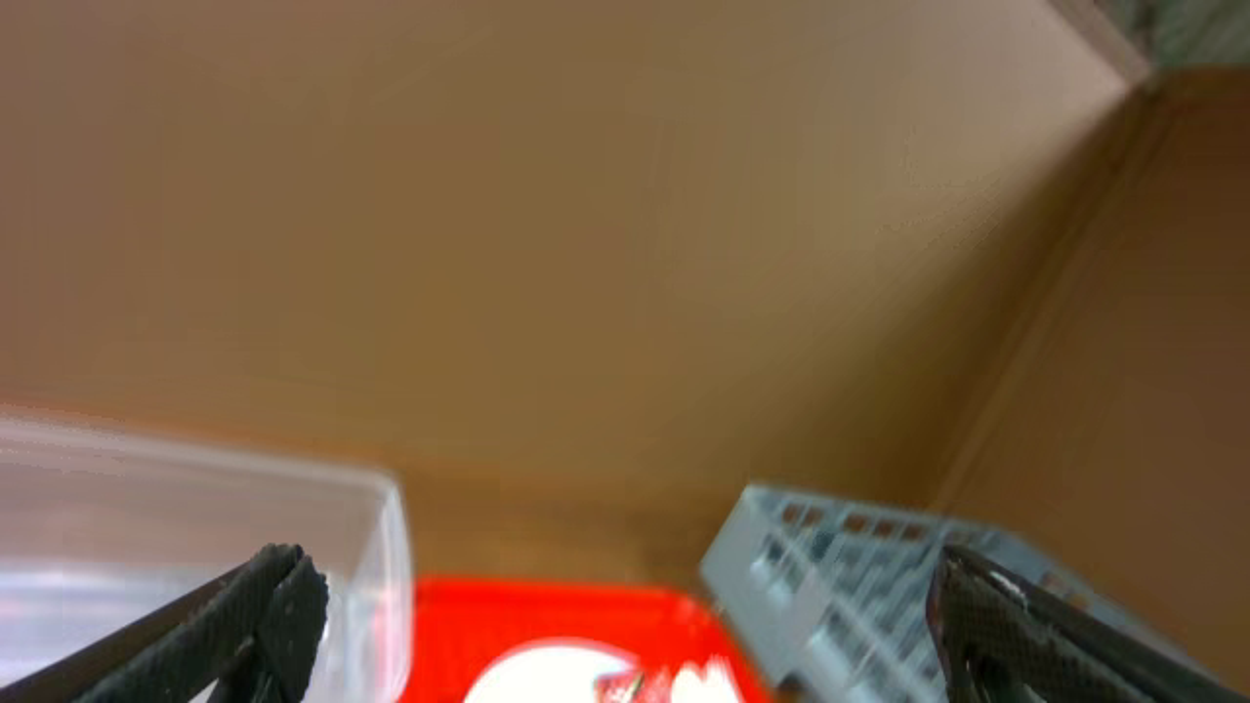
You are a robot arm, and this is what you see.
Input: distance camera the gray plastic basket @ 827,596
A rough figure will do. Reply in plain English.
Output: Somewhere near 53 cm.
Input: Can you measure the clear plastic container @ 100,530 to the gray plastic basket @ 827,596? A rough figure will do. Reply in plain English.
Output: Straight line: 52 cm.
